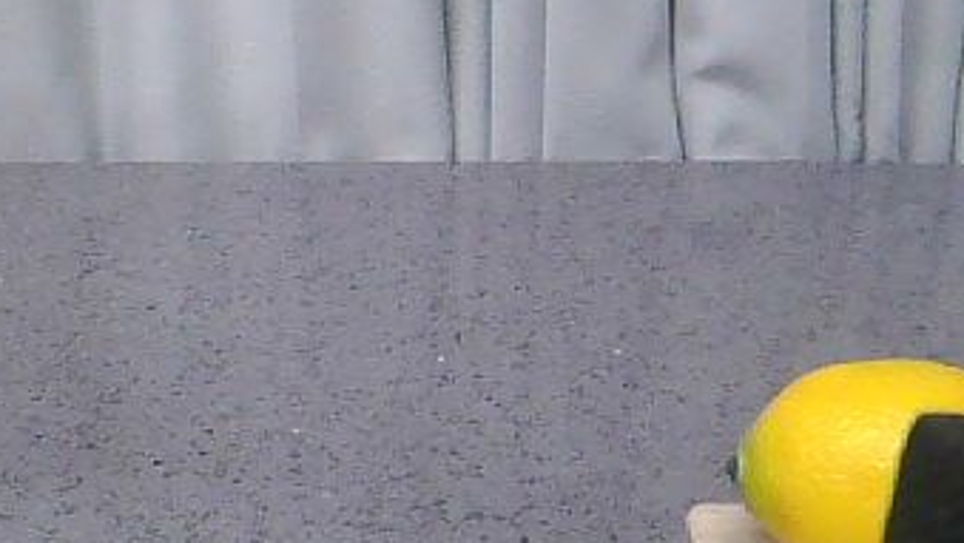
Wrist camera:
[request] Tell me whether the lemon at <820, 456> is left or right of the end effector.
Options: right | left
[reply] right
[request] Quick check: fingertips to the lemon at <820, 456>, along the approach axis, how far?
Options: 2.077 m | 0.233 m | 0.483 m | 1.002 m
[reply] 0.233 m
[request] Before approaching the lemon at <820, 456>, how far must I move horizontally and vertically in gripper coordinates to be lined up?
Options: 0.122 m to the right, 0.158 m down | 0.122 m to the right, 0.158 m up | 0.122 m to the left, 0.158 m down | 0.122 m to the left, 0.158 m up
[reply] 0.122 m to the right, 0.158 m down
